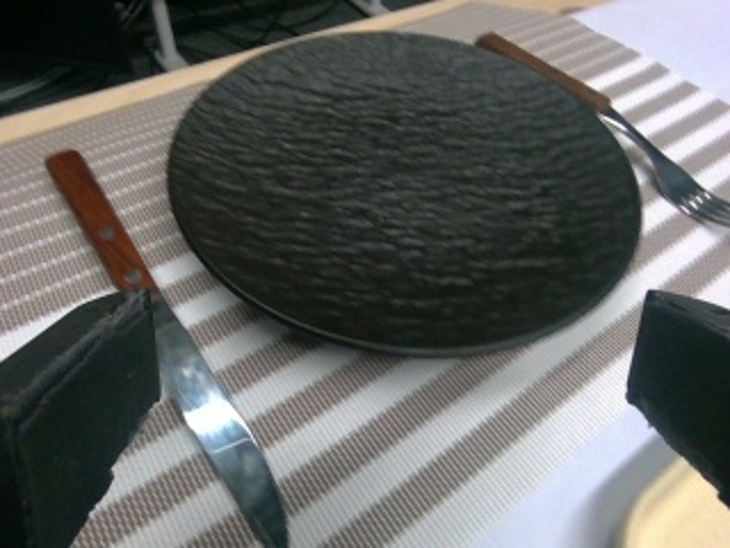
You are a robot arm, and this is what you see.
Query: What is the distance between the camera and the wooden-handled knife at x=172, y=364? I need it in mm. Just the number.
Result: 173
Query: distance from camera to point x=660, y=67? I need it in mm. Just the number.
Result: 340
Query: point x=388, y=78 vs point x=169, y=364, which is further away
Result: point x=388, y=78
Query: Work out how far the matching fork at x=664, y=172 is from the camera's viewpoint. I need it in mm. Just the number.
Result: 265
Query: Distance from camera to point x=131, y=272: does it exceed 90 mm? Yes or no?
Result: yes
Query: Would you say point x=128, y=284 lies more than 81 mm from where the camera is? Yes or no?
Result: yes
Query: What's the range from the camera to point x=411, y=160? I need it in mm. Just the number.
Result: 245
